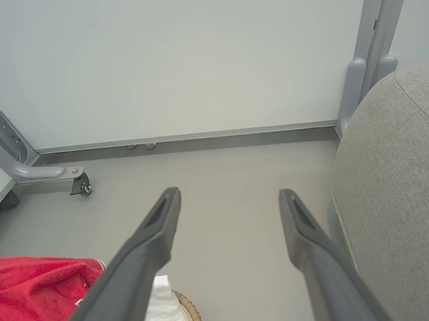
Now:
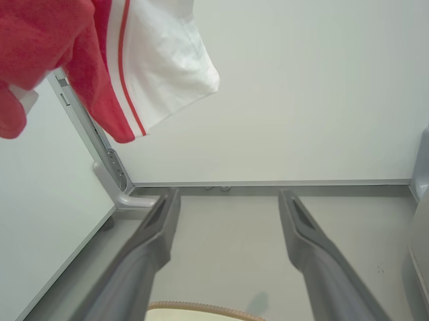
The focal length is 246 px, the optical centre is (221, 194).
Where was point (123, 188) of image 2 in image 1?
[23, 157]
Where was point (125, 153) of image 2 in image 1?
[20, 114]
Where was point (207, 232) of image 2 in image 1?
[130, 198]
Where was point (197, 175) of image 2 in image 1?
[111, 133]
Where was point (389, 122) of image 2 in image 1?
[312, 56]
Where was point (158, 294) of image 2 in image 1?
hidden
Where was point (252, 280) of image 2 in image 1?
[180, 244]
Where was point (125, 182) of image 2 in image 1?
[25, 150]
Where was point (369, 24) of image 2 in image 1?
out of view
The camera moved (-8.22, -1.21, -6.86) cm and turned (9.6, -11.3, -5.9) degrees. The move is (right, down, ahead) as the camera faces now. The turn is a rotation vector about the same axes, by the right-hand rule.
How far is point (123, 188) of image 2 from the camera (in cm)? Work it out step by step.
Match in image 1: (23, 157)
Lens distortion: too large to triangulate
Estimated depth ≈ 101.4 cm
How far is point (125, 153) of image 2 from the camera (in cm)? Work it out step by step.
Match in image 1: (20, 114)
Lens distortion: too large to triangulate
Estimated depth ≈ 93.3 cm
